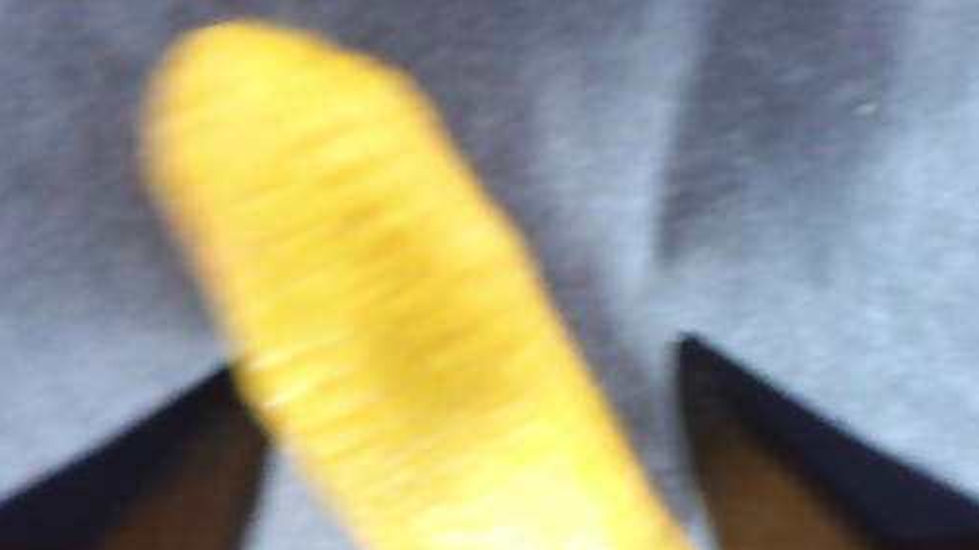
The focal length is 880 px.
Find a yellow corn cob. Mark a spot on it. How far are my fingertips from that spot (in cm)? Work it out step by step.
Where the fingertips would meet: pixel (476, 364), depth ≈ 13.3 cm
Yellow corn cob: pixel (405, 350), depth ≈ 11.7 cm
Forward = object depth - fingertip depth = 11.7 - 13.3 = -1.6 cm
Right of the fingertips ≈ -0.9 cm
Down from the fingertips ≈ -0.5 cm
Total distance = √(forward² + right² + down²) = √((-1.6)² + (-0.9)² + (-0.5)²) = 1.9 cm
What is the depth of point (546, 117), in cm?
14.4
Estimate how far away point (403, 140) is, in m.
0.117
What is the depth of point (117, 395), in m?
0.139
